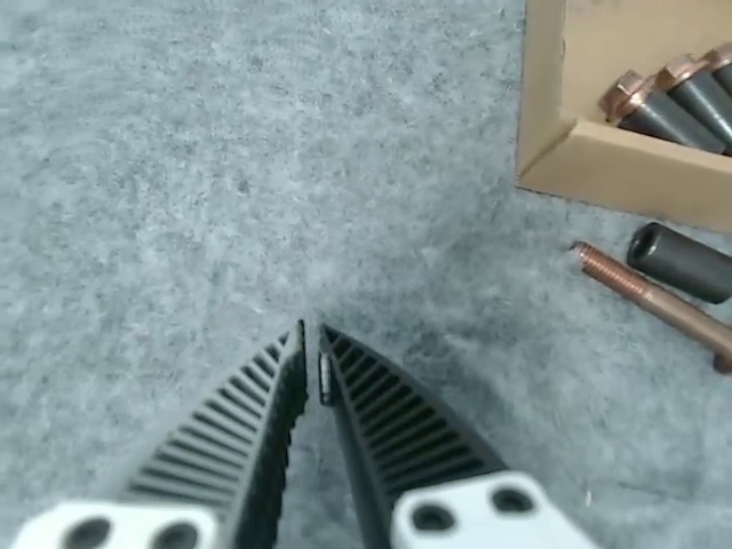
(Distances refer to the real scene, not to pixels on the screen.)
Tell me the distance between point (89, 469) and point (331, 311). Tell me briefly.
Estimated: 78 mm.
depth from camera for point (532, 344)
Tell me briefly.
Close to 163 mm.
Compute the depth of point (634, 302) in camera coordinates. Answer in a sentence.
The camera is 171 mm from point (634, 302).
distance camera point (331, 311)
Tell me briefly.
Close to 160 mm.
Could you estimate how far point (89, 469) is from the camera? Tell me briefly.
About 139 mm.
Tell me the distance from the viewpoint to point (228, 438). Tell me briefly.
92 mm from the camera.
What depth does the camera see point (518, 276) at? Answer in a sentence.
That's 171 mm.
